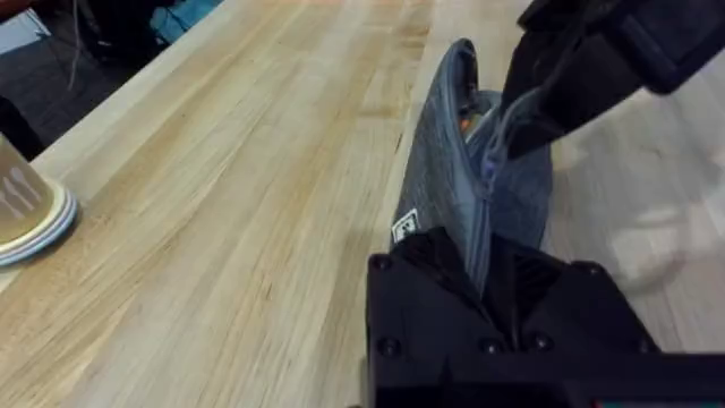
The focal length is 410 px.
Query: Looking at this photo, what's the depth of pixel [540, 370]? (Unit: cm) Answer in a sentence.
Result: Measured from the camera, pixel [540, 370] is 9.8 centimeters away.
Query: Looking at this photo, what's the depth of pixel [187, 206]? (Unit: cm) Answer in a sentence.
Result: Measured from the camera, pixel [187, 206] is 31.7 centimeters away.
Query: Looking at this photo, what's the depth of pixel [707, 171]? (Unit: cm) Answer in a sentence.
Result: Measured from the camera, pixel [707, 171] is 31.9 centimeters away.
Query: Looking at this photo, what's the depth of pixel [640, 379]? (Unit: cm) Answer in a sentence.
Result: Measured from the camera, pixel [640, 379] is 10.0 centimeters away.
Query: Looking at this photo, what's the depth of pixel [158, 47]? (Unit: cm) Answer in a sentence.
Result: Measured from the camera, pixel [158, 47] is 208.8 centimeters away.
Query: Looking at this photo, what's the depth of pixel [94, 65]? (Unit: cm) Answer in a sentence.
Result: Measured from the camera, pixel [94, 65] is 227.5 centimeters away.
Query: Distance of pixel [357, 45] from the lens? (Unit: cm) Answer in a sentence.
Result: From the lens, pixel [357, 45] is about 49.7 centimeters away.
